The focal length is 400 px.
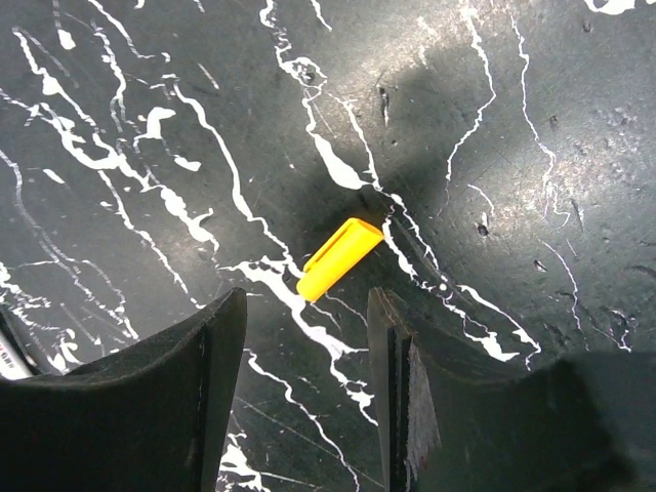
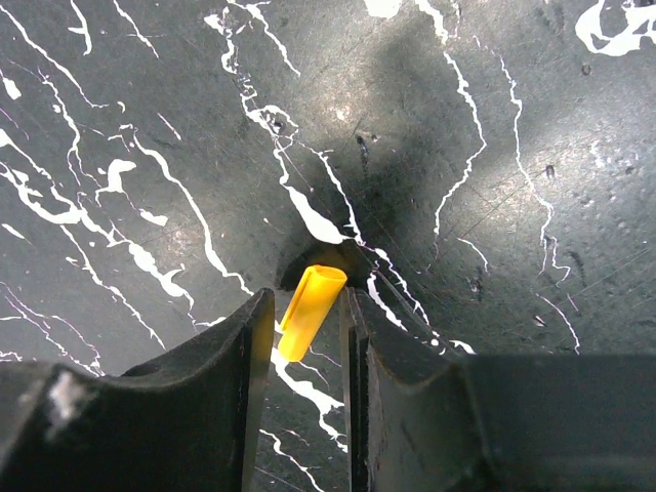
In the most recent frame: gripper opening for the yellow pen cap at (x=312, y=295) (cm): 1.4
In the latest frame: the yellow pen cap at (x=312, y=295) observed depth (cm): 14.4
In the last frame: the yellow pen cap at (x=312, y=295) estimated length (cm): 4.0
